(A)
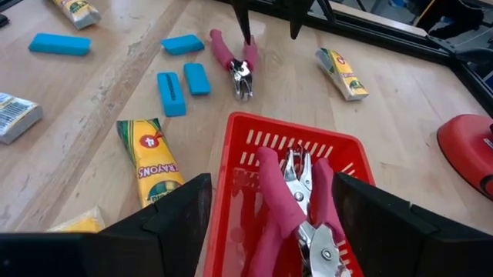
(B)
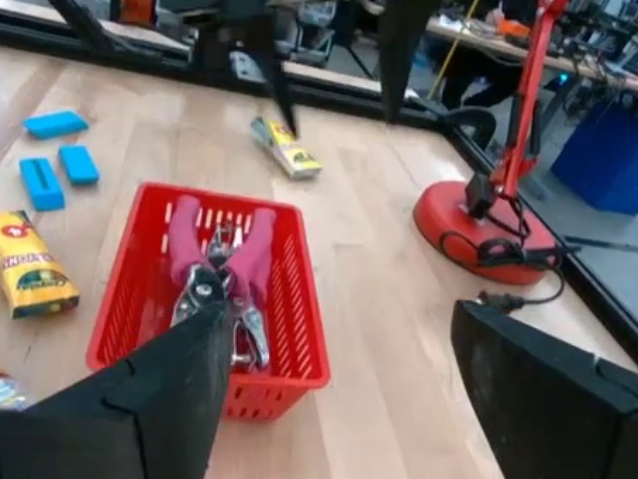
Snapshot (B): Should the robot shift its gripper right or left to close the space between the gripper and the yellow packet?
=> Left
